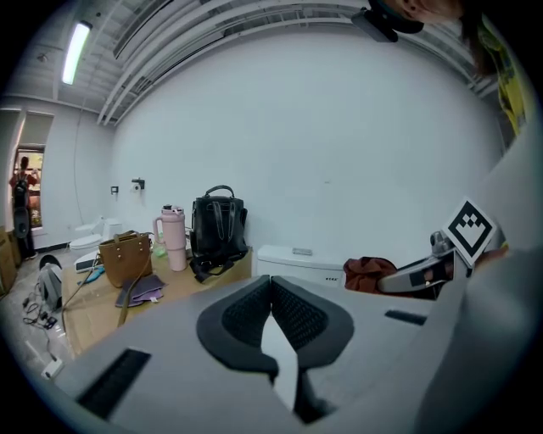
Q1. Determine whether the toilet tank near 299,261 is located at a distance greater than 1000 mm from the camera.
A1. no

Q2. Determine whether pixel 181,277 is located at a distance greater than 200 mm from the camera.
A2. yes

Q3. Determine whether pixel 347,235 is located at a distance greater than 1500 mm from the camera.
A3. no

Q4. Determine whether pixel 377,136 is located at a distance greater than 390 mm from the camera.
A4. yes

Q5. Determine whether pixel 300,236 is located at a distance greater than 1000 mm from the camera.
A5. no

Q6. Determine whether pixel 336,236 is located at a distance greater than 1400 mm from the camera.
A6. no

